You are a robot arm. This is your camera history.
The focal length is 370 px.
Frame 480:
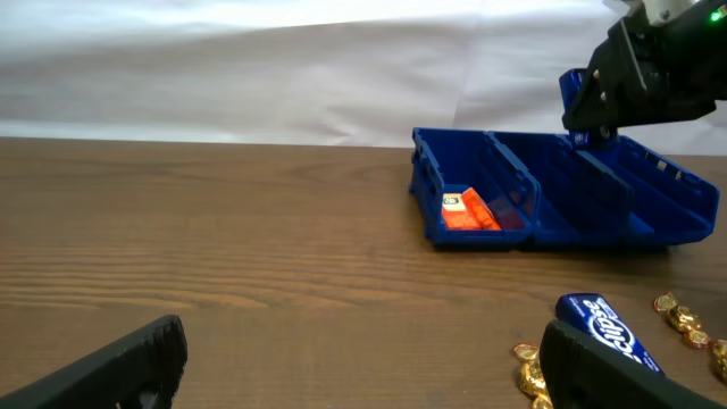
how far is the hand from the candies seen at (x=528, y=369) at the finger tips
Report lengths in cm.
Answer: 23.6 cm.
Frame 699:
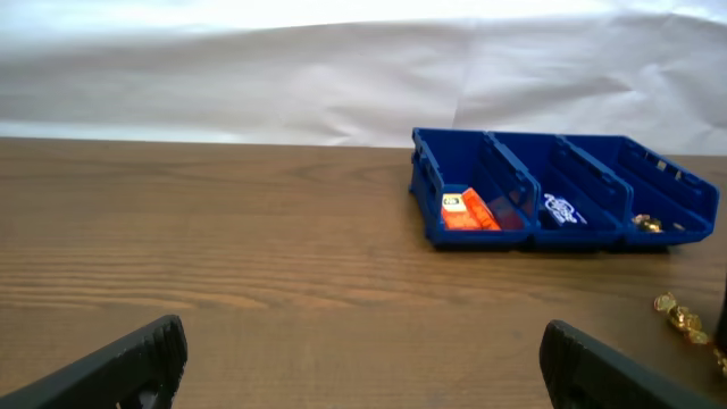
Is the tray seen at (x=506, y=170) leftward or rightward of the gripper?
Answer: Right.
